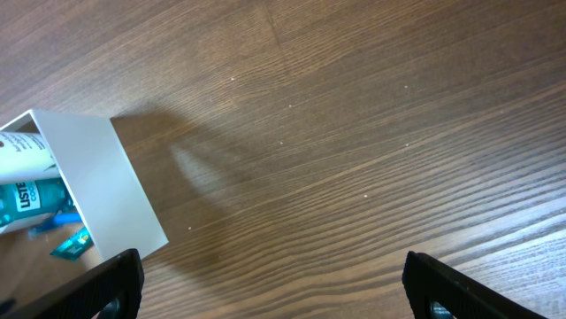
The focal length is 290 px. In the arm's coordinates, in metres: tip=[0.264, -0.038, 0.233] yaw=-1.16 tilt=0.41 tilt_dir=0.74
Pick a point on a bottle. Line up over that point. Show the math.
Bottle: at (30, 198)
Spot straight below the gripper: (311, 180)
Error right in the image ≈ -0.299 m
Error up in the image ≈ -0.017 m
Image right, in the arm's axes = (cos(yaw), sin(yaw)) = (cos(-1.16), sin(-1.16)) = (0.399, -0.917)
Image up, in the arm's axes = (-sin(yaw), cos(yaw)) = (0.917, 0.399)
Move = error right × image right + error up × image up = -0.299 × (0.399, -0.917) + (-0.017) × (0.917, 0.399) = (-0.135, 0.267) m
New position = tip + move = (0.264, -0.038) + (-0.135, 0.267) = (0.129, 0.229) m
Length of the move = √((-0.135)² + 0.267²) = 0.299 m
Lined up already (within 0.02 m)? 0.299 ≥ 0.02, so no
